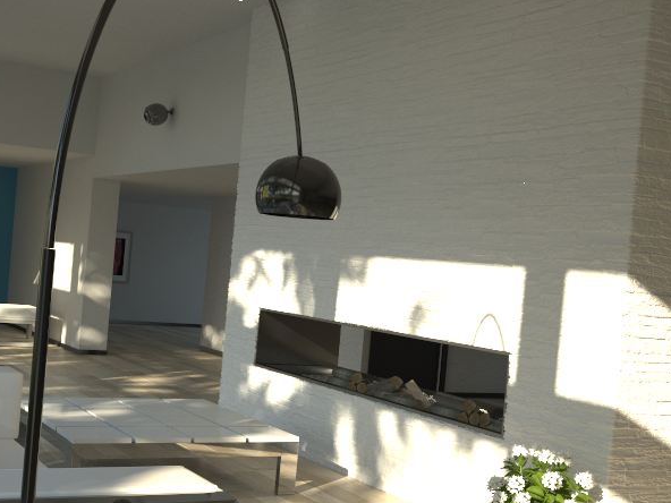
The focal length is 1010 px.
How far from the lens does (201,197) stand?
13052 mm

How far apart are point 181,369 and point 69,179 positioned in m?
2.89

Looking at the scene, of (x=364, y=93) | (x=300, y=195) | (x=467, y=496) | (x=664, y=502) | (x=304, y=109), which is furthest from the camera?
(x=304, y=109)

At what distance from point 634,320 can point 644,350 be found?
5.8 inches

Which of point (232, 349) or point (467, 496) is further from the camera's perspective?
point (232, 349)

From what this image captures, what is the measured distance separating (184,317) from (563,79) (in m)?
12.4

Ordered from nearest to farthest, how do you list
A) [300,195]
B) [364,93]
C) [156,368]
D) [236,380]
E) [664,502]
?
[300,195], [664,502], [364,93], [236,380], [156,368]

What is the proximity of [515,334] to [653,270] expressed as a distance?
0.73 m

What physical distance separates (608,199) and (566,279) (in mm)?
401

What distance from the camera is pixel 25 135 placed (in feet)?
34.4

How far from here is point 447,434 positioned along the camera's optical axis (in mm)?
5129

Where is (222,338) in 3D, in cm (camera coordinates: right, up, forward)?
(-138, -106, 1218)

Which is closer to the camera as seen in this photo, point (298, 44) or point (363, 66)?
point (363, 66)

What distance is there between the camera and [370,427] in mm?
5707

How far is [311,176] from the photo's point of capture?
3179 millimetres

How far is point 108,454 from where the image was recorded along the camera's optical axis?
4.71 meters

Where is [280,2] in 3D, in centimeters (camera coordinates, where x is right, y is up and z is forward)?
(-39, 174, 706)

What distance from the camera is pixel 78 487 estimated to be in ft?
7.52

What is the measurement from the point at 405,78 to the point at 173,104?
3.83 meters

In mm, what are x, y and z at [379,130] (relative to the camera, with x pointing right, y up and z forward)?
(249, 699, 5883)

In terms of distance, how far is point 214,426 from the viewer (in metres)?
5.34

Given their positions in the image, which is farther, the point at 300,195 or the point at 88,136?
the point at 88,136

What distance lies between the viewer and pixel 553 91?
15.4 ft
